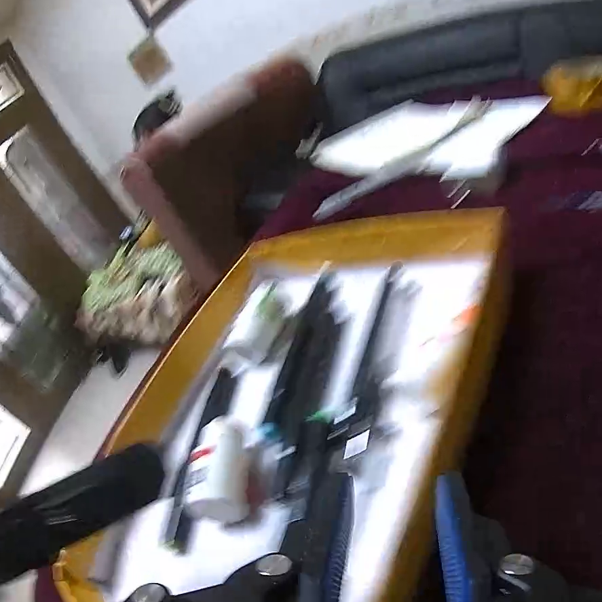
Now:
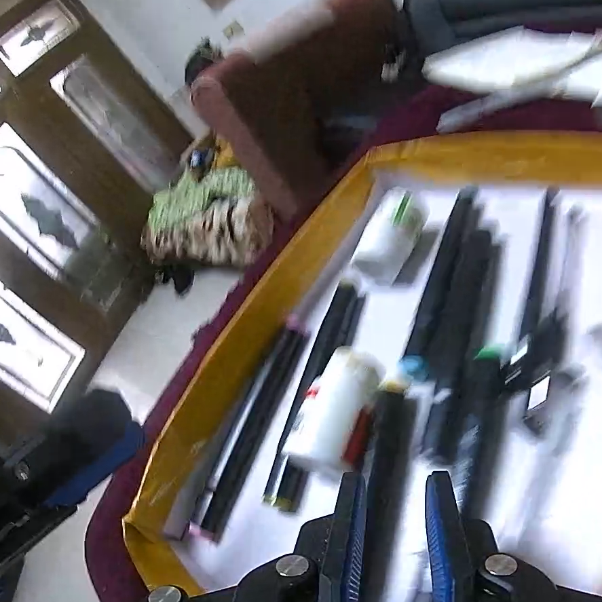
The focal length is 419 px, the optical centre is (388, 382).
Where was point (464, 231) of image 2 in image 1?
[318, 312]
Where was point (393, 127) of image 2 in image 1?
[286, 212]
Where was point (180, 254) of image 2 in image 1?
[114, 334]
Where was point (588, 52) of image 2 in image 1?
[459, 123]
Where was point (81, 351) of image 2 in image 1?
[25, 430]
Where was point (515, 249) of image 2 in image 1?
[358, 323]
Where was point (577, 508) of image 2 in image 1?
[386, 533]
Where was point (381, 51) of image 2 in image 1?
[299, 125]
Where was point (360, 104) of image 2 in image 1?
[277, 182]
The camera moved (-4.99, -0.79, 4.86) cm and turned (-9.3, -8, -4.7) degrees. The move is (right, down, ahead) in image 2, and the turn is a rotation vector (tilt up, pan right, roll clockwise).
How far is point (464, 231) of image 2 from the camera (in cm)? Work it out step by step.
Match in image 1: (318, 312)
Lens distortion: too large to triangulate
Estimated depth ≈ 23.4 cm
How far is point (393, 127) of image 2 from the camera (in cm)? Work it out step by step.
Match in image 1: (286, 212)
Lens distortion: too large to triangulate
Estimated depth ≈ 38.4 cm
